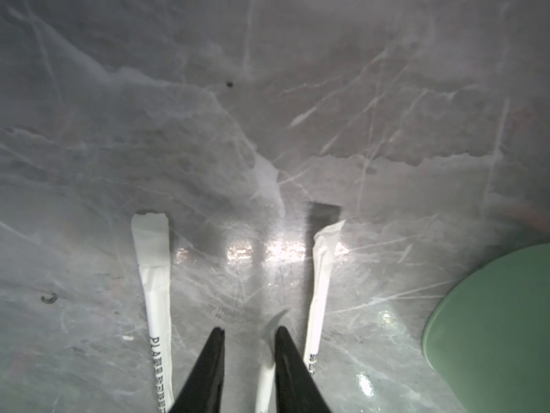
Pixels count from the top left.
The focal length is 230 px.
How far into the scene is the spot at pixel (388, 206), counting from the camera (m)? Leave out the unit. 0.110
What is the direct line distance between the spot at pixel (495, 148) and the spot at pixel (52, 253) (m)? Leave out the unit. 0.197
What depth would a depth sensor at the camera report for the spot at pixel (52, 253) (m)? Leave out the unit. 0.094
What's the camera depth reading for the spot at pixel (66, 207) (m)? Leave out the unit. 0.087
What depth does the camera see the spot at pixel (495, 148) at (m)? Leave out the unit. 0.107
camera to the spot at pixel (25, 337) distance pls
Answer in m. Leave out the unit. 0.109
Looking at this photo, what's the depth of the spot at pixel (204, 18) (m)? Leave out the unit. 0.072
how far between the spot at pixel (6, 366) and the spot at pixel (388, 206)
Answer in m. Leave out the unit. 0.219
